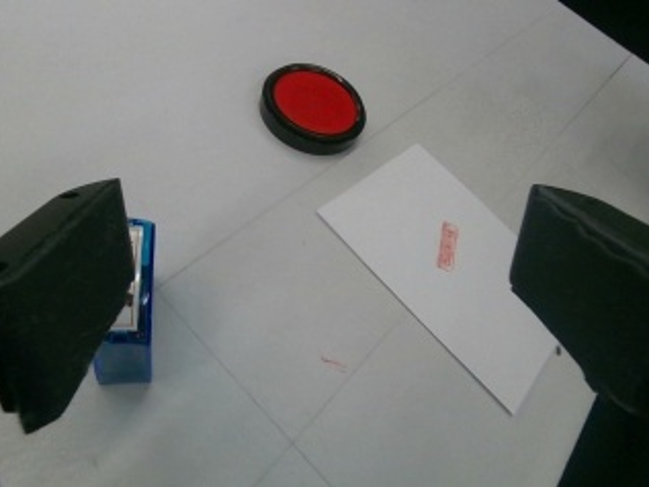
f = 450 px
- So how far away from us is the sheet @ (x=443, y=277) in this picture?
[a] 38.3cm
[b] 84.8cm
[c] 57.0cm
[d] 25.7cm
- d
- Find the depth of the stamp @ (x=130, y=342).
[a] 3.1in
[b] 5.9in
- b
